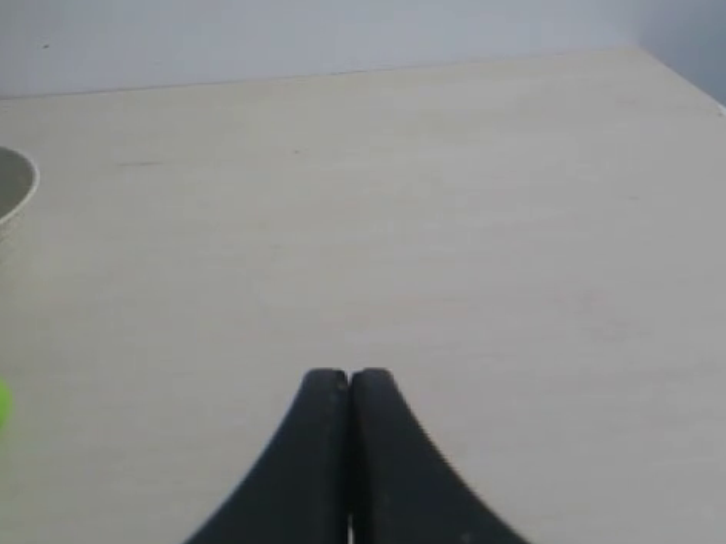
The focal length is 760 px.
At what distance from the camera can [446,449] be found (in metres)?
0.343

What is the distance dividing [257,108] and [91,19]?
160 millimetres

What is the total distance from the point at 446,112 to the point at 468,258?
8.16 inches

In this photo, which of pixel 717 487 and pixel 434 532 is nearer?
pixel 434 532

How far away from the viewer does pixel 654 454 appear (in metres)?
0.343

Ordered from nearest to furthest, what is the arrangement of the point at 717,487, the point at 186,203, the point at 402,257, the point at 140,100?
the point at 717,487
the point at 402,257
the point at 186,203
the point at 140,100

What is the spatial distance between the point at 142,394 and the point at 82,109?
0.353 meters

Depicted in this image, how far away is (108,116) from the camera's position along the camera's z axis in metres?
0.621

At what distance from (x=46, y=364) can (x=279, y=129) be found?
283 mm

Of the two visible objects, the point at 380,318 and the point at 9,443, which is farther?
the point at 380,318

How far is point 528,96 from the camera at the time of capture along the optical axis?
64.9 cm

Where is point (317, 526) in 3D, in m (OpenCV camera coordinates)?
(-0.004, 0.025, 0.076)

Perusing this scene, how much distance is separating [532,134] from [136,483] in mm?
400

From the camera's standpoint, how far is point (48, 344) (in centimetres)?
39.5

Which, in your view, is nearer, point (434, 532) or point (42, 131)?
point (434, 532)

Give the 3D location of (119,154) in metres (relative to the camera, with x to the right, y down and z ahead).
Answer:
(-0.185, -0.089, 0.565)

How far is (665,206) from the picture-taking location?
1.660 ft

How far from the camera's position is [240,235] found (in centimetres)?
47.6

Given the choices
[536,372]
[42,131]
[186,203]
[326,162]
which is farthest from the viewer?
[42,131]

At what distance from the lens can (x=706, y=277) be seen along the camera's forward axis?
17.47 inches

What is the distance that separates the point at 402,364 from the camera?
1.261ft

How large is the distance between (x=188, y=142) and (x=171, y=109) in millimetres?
65

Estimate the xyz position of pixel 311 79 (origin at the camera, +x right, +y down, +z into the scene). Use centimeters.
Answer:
(-4.7, -17.6, 68.1)
